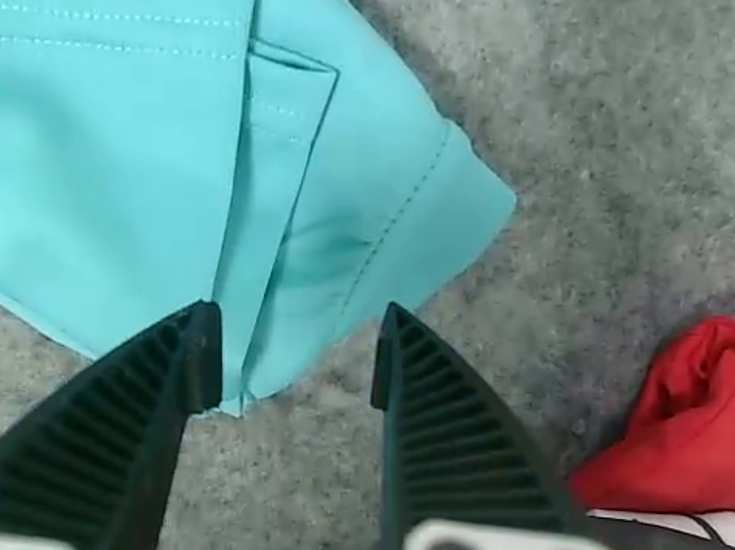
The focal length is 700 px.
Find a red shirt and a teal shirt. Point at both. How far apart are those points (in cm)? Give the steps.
Red shirt: pixel (678, 421), depth ≈ 19.3 cm
Teal shirt: pixel (72, 101), depth ≈ 17.3 cm
Gap in the image plane ≈ 18.2 cm
Depth gap = 19.3 - 17.3 = 2.0 cm
Distance = sqrt(gap in the image plane^2 + depth gap^2) = sqrt(18.2^2 + 2.0^2) = 18.3 cm
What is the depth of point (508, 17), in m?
0.184
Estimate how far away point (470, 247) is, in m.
0.179
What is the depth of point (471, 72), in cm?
18.6
